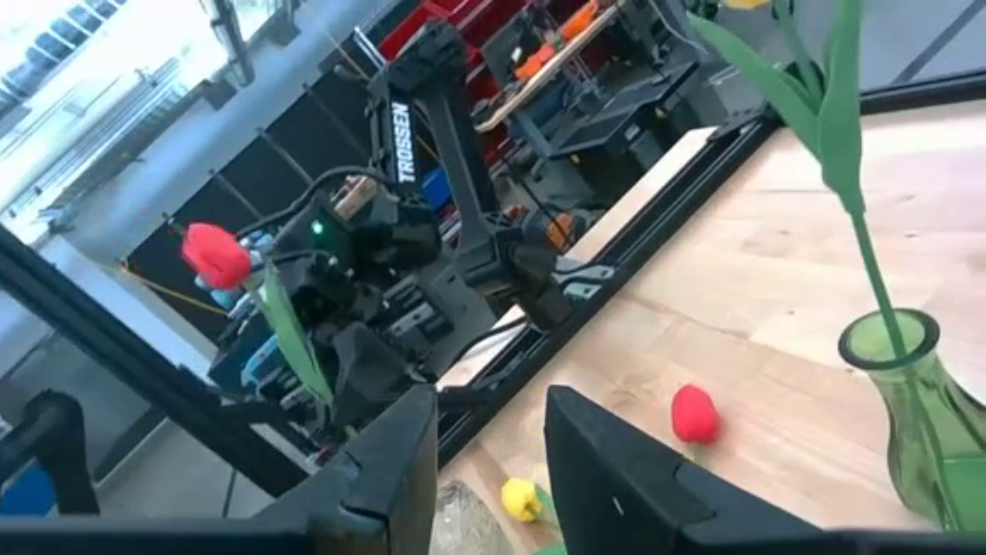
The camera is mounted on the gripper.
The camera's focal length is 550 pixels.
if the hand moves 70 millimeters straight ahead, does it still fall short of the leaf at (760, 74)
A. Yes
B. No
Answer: A
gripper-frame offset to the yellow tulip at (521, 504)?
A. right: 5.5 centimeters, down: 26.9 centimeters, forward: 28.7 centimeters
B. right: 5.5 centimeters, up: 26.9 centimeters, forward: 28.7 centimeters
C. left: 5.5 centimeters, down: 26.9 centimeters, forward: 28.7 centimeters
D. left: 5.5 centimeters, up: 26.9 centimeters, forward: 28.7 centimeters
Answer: A
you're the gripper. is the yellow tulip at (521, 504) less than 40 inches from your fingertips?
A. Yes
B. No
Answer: A
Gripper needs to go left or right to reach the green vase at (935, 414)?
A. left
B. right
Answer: B
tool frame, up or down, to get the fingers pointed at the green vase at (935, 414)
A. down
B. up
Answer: A
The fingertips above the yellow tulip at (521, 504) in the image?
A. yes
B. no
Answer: A
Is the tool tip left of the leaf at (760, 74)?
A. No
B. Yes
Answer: B
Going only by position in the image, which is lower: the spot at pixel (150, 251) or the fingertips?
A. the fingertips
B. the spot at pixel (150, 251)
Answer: A
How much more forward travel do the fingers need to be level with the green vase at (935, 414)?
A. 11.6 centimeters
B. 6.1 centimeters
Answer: A
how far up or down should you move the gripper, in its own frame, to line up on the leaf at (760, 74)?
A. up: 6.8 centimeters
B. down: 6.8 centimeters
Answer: A
